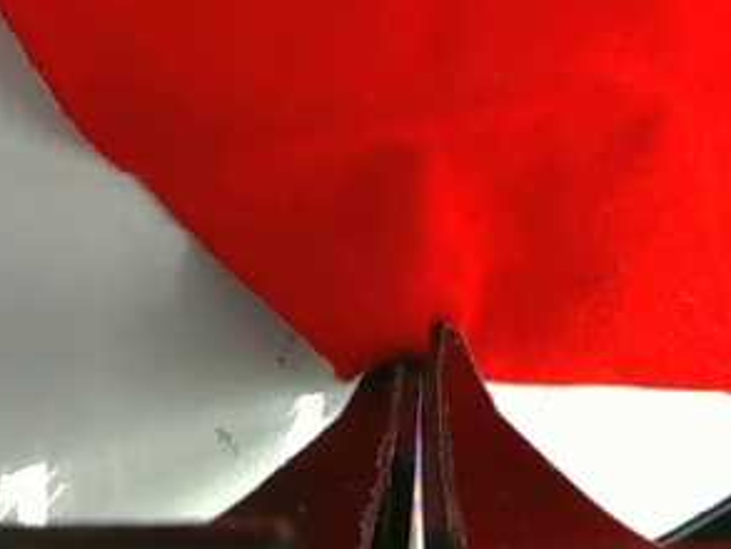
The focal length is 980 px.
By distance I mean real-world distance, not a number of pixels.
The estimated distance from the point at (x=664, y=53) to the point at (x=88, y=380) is 10.0 cm.
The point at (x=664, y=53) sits 15.3 cm from the camera.
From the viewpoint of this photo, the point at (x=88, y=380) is 11.9 cm away.
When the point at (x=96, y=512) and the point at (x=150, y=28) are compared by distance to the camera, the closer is the point at (x=150, y=28).
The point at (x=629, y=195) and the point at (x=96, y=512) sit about 9.6 cm from each other.
